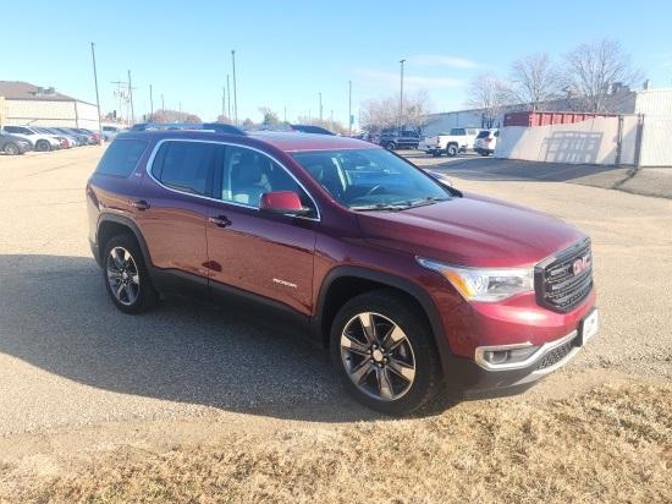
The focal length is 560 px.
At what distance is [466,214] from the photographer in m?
3.87

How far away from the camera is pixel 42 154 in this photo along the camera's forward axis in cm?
3967

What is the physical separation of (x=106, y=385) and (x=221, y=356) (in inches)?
33.9

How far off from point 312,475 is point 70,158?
36.2 metres

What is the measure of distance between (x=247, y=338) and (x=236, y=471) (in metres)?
1.94

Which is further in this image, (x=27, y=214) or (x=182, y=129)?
(x=27, y=214)

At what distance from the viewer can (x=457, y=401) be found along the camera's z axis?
373cm

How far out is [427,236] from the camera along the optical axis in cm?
333

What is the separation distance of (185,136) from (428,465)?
3.50 meters

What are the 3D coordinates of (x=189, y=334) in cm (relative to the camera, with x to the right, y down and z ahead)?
(-128, 72, 498)

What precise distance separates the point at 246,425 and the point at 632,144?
2350 centimetres

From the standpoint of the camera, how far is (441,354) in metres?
3.26

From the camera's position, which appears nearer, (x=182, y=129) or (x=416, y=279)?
(x=416, y=279)

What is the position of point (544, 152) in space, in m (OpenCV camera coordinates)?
(10.64, -5.09, 28.29)

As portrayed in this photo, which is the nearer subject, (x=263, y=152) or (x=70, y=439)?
(x=70, y=439)

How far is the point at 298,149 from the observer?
433 centimetres

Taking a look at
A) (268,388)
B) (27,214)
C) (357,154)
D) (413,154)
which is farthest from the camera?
(413,154)

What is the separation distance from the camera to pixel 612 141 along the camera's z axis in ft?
76.7

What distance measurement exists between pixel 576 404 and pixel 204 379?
258 cm

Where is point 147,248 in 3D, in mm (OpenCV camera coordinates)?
(-1701, -30, 5114)

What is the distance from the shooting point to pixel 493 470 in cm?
299

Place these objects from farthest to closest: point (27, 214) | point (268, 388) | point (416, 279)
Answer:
point (27, 214), point (268, 388), point (416, 279)

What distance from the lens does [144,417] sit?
3.63 meters
